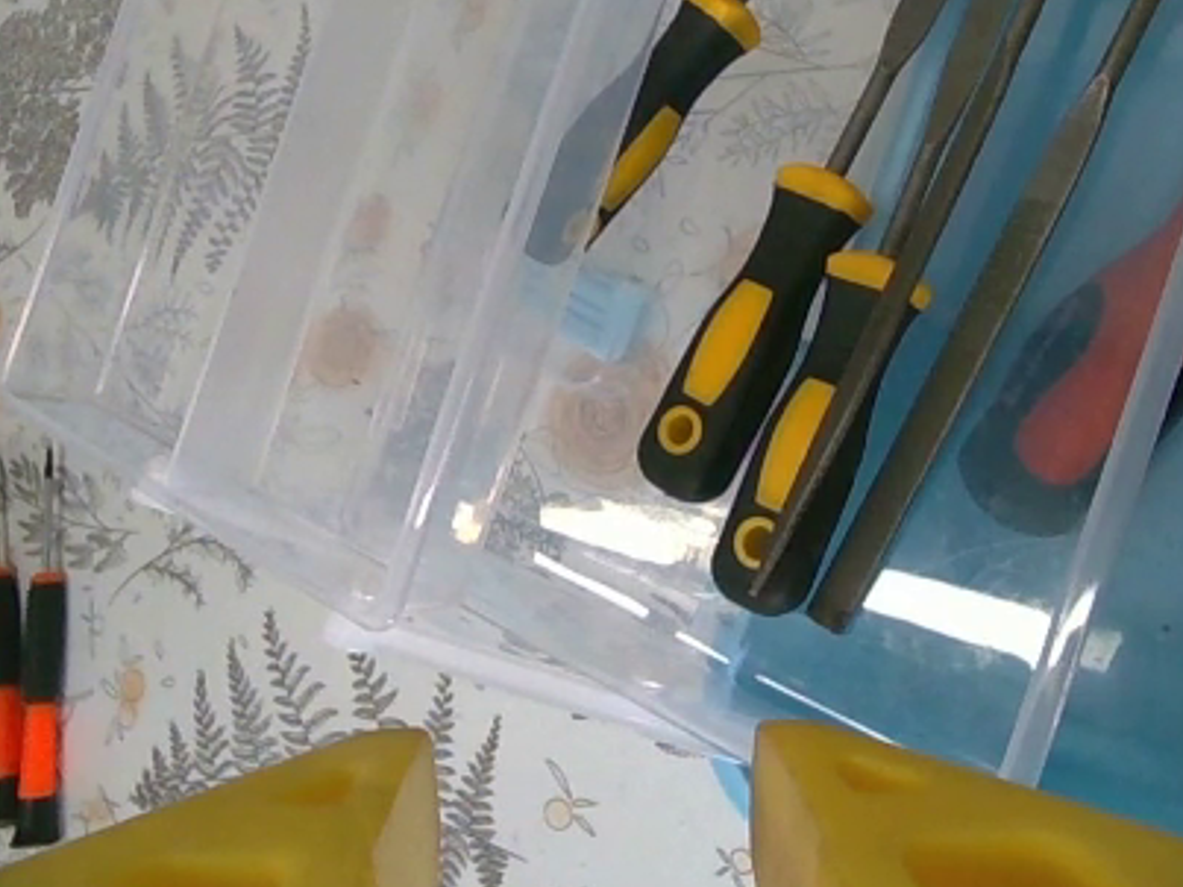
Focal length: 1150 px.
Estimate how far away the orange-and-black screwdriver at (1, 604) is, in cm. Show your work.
True size ≈ 13.7 cm
Endpoints: (1, 471), (1, 826)
Size in the image = 826 − 471 = 355 px
Depth = focal length × true size ÷ size in the image = 1150 × 13.7 ÷ 355 = 44.4 cm
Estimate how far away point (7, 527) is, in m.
0.455
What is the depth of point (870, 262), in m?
0.185
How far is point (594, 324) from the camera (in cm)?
31.4
